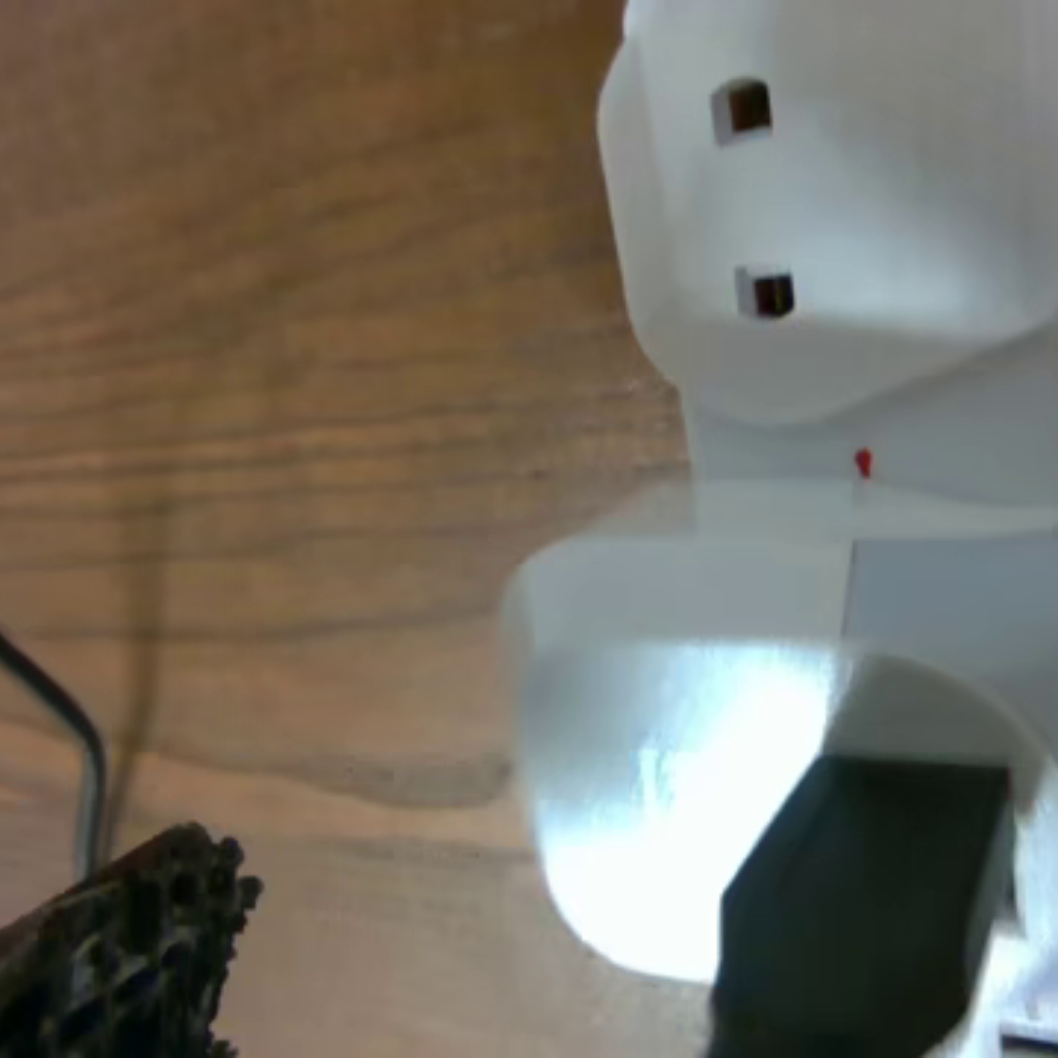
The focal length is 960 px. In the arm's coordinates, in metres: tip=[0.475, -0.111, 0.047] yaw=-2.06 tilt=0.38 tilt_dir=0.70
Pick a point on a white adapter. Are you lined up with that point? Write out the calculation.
White adapter: pixel (965, 195)
Spot straight below the gripper: (664, 874)
Gap right in the image ≈ 0.021 m
Gap up in the image ≈ 0.065 m
Image right, in the arm's axes = (cos(yaw), sin(yaw)) = (cos(-2.06), sin(-2.06)) = (-0.470, -0.883)
Image up, in the arm's axes = (-sin(yaw), cos(yaw)) = (0.883, -0.470)
Move = gap right × image right + gap up × image up = 0.021 × (-0.470, -0.883) + 0.065 × (0.883, -0.470) = (0.048, -0.049) m
Goal = tip + move = (0.475, -0.111) + (0.048, -0.049) = (0.523, -0.160) m
Length of the move = √(0.048² + (-0.049)²) = 0.069 m
Lined up (within 0.02 m)? 0.069 ≥ 0.02, so no
